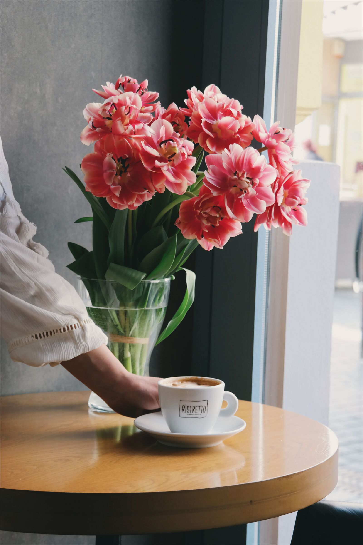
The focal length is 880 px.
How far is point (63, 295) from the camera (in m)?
1.21
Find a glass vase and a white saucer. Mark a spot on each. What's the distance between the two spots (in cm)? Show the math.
Glass vase: at (127, 321), depth ≈ 130.9 cm
White saucer: at (189, 439), depth ≈ 114.8 cm
Offset across the image ≈ 17.2 cm
Depth offset = 130.9 - 114.8 = 16.1 cm
Total distance = √(offset across the image² + depth offset²) = √(17.2² + 16.1²) = 23.6 cm
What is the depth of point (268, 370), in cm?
172.9
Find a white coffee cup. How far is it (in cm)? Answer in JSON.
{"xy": [194, 403], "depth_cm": 115.0}
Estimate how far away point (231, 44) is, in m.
1.74
